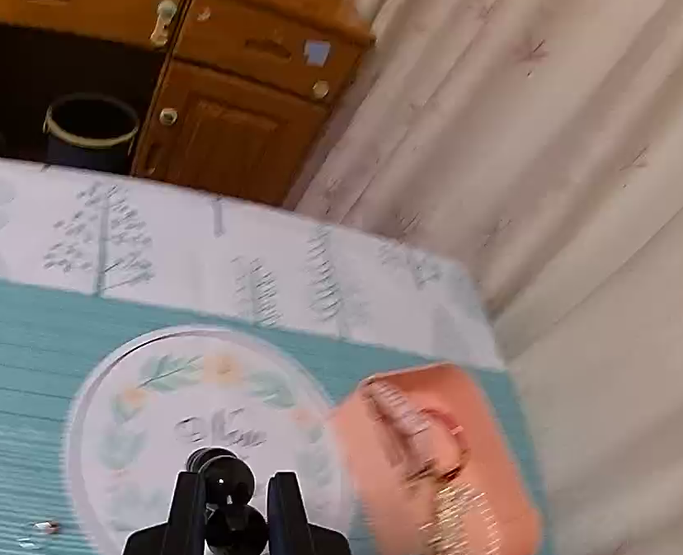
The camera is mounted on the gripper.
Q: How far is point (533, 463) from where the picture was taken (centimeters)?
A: around 47.6 centimeters
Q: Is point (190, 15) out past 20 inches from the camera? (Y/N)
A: Y
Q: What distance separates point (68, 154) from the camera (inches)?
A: around 41.8 inches
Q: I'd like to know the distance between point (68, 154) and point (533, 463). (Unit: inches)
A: around 44.5 inches
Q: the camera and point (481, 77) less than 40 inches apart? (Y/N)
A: Y
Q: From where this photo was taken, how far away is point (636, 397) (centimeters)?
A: around 40.1 centimeters
